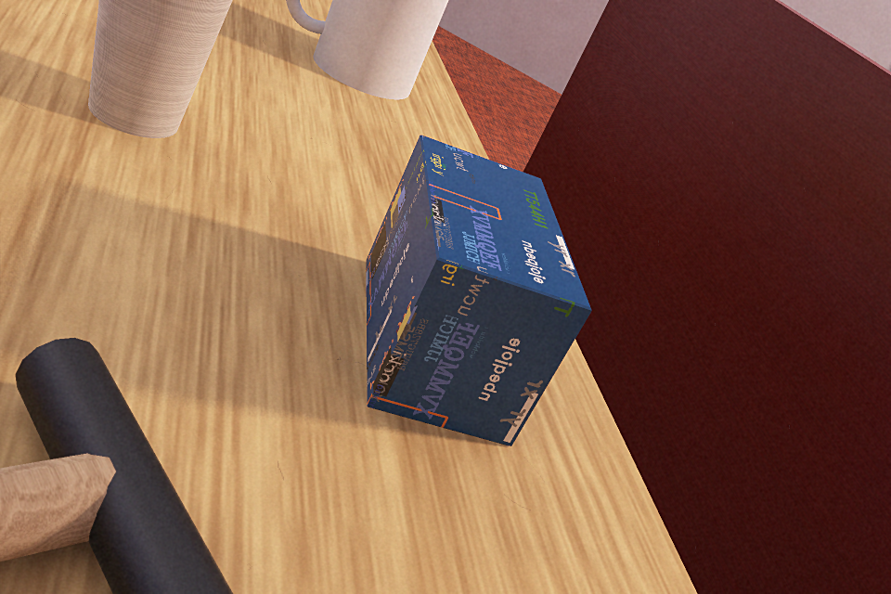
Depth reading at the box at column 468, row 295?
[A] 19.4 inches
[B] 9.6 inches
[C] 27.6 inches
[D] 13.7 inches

[D]

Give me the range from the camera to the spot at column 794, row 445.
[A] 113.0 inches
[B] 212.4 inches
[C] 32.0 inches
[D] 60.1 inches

[C]

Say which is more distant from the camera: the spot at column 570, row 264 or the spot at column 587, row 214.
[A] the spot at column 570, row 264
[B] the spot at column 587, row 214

[B]

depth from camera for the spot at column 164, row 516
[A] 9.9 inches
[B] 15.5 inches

[A]

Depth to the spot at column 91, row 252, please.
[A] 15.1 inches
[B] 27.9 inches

[A]

